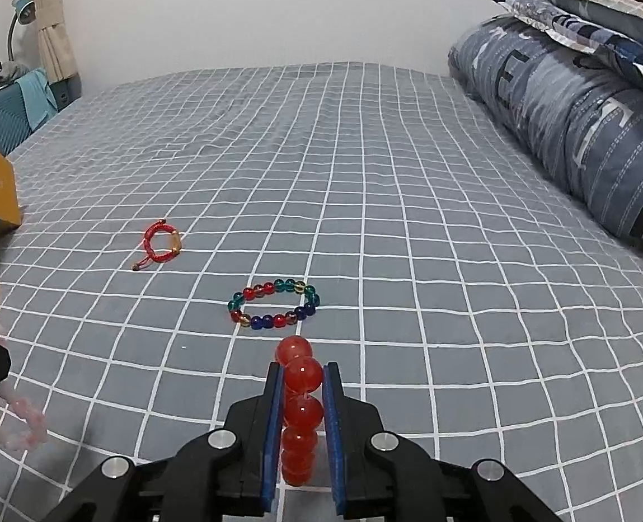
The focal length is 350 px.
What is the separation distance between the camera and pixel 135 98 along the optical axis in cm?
91.3

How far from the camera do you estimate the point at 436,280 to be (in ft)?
1.035

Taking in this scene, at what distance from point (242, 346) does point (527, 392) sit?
226 mm

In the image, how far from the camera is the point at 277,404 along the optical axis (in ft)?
0.287

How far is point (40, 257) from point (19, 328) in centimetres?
12.8

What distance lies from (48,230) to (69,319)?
230 millimetres

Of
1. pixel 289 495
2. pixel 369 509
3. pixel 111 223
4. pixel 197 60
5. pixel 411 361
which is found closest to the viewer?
pixel 369 509

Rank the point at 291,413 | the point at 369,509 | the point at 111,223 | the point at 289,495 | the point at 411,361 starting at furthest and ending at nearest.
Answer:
the point at 111,223
the point at 411,361
the point at 289,495
the point at 291,413
the point at 369,509

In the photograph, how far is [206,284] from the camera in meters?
0.306

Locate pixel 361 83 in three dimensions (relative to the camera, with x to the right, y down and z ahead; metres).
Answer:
(0.117, -0.513, 0.898)

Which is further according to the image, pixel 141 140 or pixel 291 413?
pixel 141 140

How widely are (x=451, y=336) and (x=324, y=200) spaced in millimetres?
249

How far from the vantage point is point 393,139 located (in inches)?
25.65

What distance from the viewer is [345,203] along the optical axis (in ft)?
1.434

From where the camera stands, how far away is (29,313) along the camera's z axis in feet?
0.864

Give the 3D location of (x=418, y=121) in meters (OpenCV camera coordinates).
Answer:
(0.231, -0.335, 0.752)

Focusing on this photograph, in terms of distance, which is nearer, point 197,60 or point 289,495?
point 289,495

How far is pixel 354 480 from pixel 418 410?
171mm

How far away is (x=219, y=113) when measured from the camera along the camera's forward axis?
793 mm

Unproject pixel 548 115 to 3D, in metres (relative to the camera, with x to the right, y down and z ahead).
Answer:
(0.425, -0.281, 0.501)

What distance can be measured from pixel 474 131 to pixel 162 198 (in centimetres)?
69.6

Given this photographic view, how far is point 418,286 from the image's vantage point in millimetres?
308

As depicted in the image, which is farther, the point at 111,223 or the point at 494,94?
the point at 494,94
